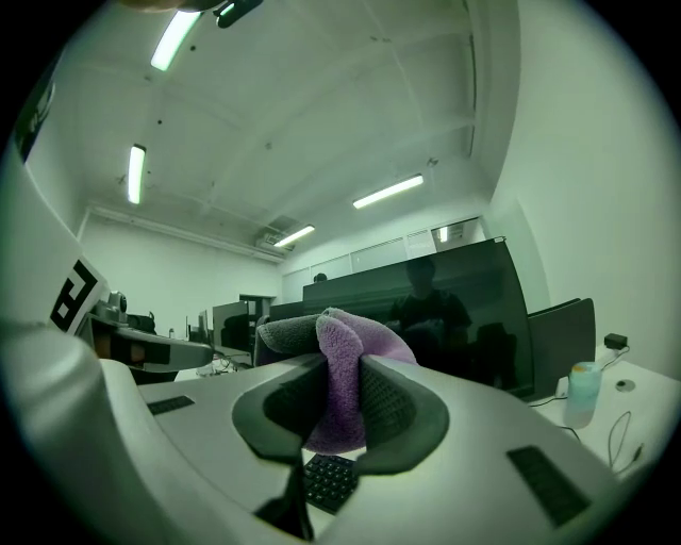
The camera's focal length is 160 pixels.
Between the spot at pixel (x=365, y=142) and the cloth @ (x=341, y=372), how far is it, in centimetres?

322.1

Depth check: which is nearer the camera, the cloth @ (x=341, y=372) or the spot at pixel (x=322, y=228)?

cloth @ (x=341, y=372)

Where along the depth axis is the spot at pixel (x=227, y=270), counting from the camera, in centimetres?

372.2

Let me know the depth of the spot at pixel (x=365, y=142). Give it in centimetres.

228.9

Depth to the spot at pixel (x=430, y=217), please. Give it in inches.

111.6

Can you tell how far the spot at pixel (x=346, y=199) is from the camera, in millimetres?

3773

